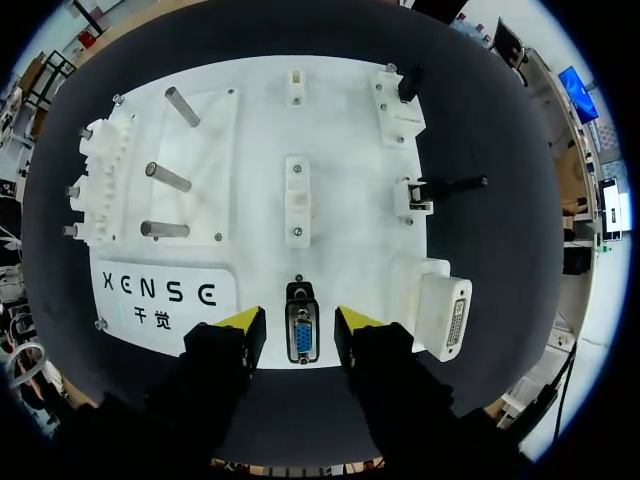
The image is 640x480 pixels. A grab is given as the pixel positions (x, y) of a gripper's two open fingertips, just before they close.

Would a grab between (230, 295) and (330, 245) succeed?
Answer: No

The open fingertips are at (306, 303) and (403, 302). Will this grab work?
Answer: No

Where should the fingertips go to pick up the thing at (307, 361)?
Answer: [[267, 315], [331, 313]]

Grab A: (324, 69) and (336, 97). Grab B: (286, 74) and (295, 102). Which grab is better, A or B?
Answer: B

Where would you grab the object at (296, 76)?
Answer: [[271, 90], [318, 85]]

